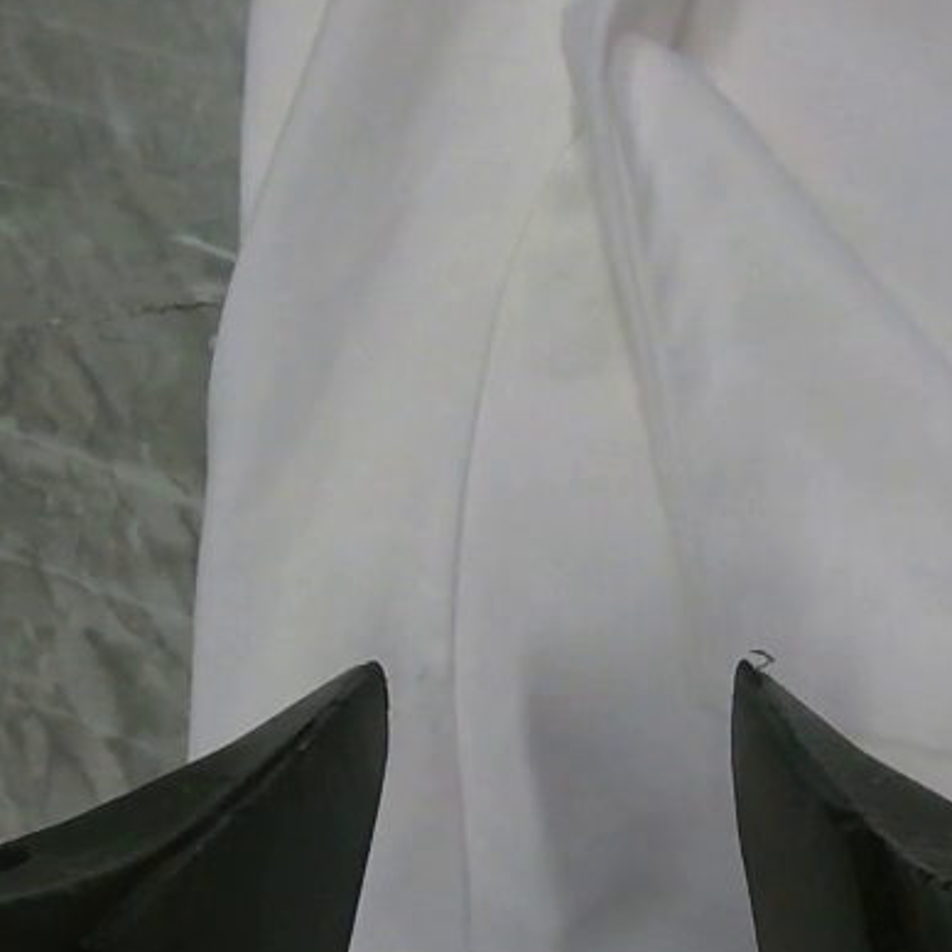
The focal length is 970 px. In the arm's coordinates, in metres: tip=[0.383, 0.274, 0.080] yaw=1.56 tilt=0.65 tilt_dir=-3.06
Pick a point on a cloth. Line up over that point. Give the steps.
Cloth: at (877, 337)
Spot straight below the gripper: (589, 588)
Error right in the picture: about 0.058 m
Error up in the picture: about 0.054 m
Picture right, in the arm's axes = (cos(yaw), sin(yaw)) = (cos(1.56), sin(1.56)) = (0.011, 1.000)
Picture up, in the arm's axes = (-sin(yaw), cos(yaw)) = (-1.000, 0.011)
Move = error right * picture right + error up * picture up = 0.058 * (0.011, 1.000) + 0.054 * (-1.000, 0.011) = (-0.053, 0.059) m
New position = tip + move = (0.383, 0.274) + (-0.053, 0.059) = (0.330, 0.333) m
Length of the move = sqrt((-0.053)^2 + 0.059^2) = 0.079 m
Lined up before the move (within 0.02 m)? 0.079 >= 0.02, so no
